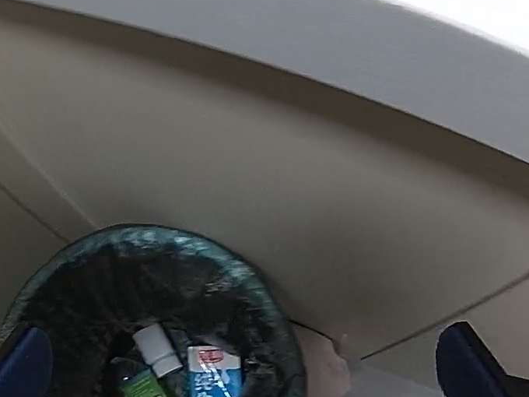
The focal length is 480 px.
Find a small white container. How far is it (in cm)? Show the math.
Location: (156, 348)
Edges: (144, 328), (169, 373)
Size in the image = √((169 − 144)² + (373 − 328)²) = 51 px
Actual size ≈ 6.6 cm
Distance = focal length × actual size ÷ size in the image = 480 × 6.6 ÷ 51 = 62.1 cm
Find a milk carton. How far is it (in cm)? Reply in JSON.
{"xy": [211, 388], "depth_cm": 55.8}
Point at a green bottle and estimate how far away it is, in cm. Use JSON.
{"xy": [148, 396], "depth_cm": 55.9}
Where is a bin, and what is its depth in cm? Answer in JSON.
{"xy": [282, 390], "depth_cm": 36.4}
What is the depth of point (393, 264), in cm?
29.1
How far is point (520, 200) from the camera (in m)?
0.17
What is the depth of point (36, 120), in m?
0.35
